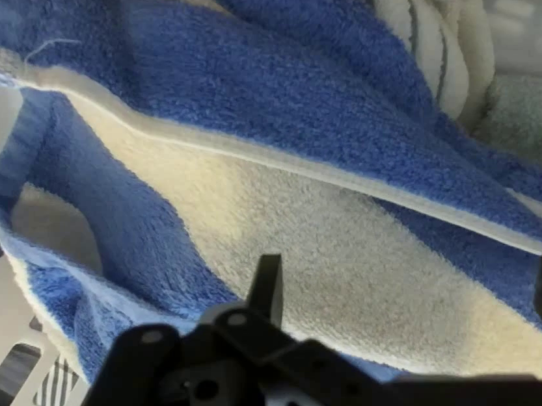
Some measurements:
Taking depth into account, the towel at (294, 95) and the spot at pixel (23, 38) are 0.097 m apart.
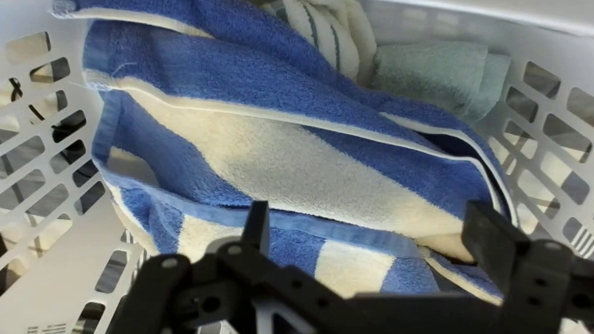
Taking depth into account, the white striped cloth at (323, 29) and the towel at (278, 148) are 0.102 m apart.
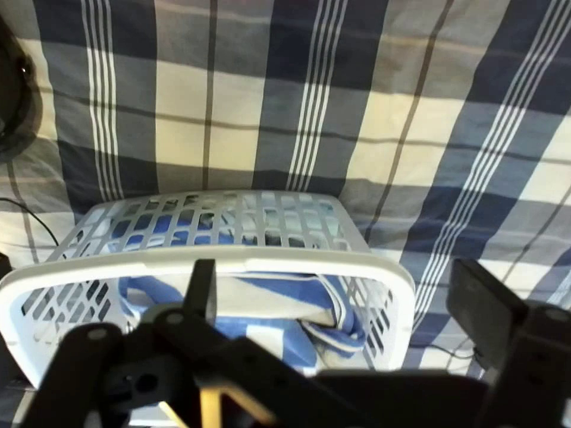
Taking depth into account, the towel at (280, 295) and the spot at pixel (30, 226) are 0.458 m apart.
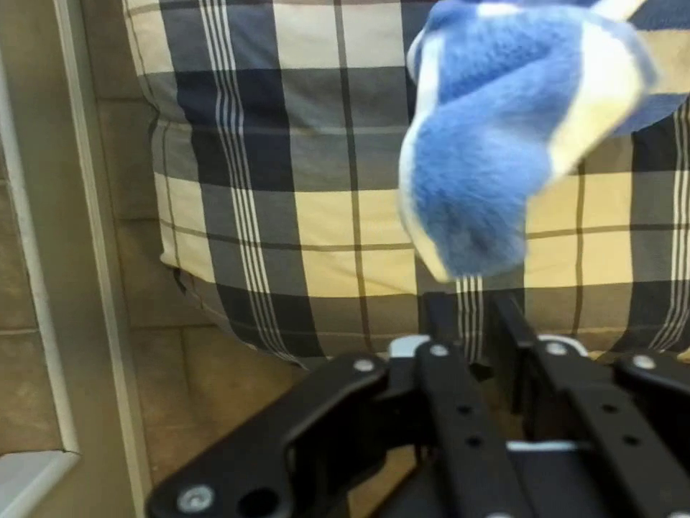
Taking depth into account, the spot at pixel (100, 164) and the spot at pixel (292, 344) are 0.802 m apart.
